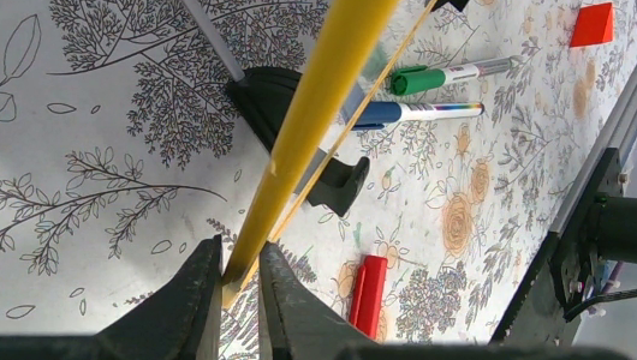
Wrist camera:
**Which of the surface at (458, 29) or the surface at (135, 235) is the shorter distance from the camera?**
the surface at (135, 235)

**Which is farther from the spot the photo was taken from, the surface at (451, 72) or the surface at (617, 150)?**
the surface at (617, 150)

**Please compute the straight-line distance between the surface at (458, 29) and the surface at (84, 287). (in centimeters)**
27.8cm

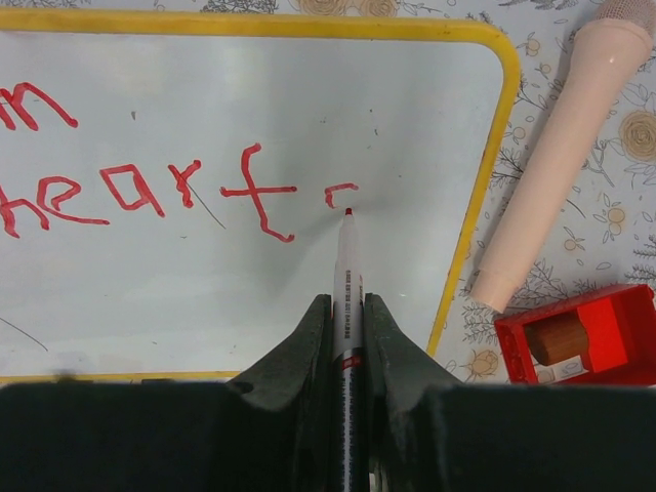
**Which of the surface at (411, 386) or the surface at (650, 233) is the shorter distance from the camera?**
the surface at (411, 386)

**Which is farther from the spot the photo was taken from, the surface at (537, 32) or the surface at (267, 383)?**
the surface at (537, 32)

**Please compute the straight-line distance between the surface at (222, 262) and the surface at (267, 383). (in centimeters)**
14.3cm

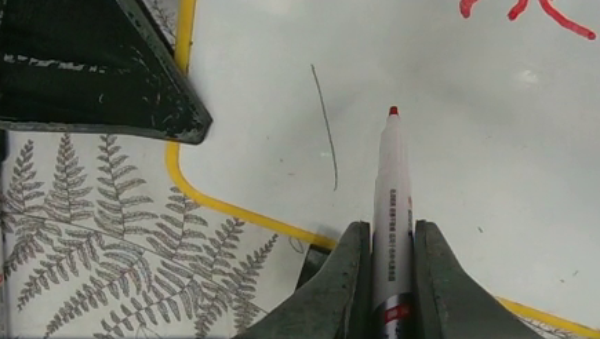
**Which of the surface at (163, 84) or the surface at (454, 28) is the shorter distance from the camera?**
the surface at (454, 28)

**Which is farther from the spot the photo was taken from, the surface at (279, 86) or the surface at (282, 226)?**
the surface at (282, 226)

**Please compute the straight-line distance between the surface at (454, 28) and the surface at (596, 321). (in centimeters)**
14.9cm

